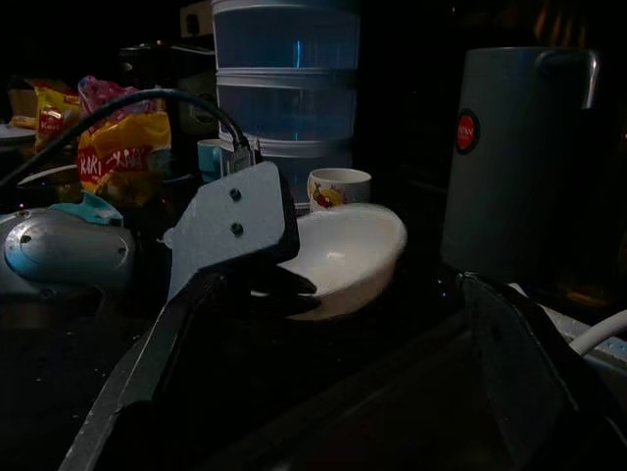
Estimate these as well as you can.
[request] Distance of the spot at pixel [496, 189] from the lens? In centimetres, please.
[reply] Its depth is about 41.3 centimetres.
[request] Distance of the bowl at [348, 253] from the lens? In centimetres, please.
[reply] Its depth is about 38.6 centimetres.
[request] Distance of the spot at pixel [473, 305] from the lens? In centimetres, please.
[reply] Its depth is about 9.6 centimetres.
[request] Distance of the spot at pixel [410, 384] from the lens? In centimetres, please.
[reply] Its depth is about 35.0 centimetres.
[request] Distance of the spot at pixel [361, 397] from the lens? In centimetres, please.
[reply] Its depth is about 31.3 centimetres.
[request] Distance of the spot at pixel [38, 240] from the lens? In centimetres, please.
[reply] Its depth is about 19.4 centimetres.
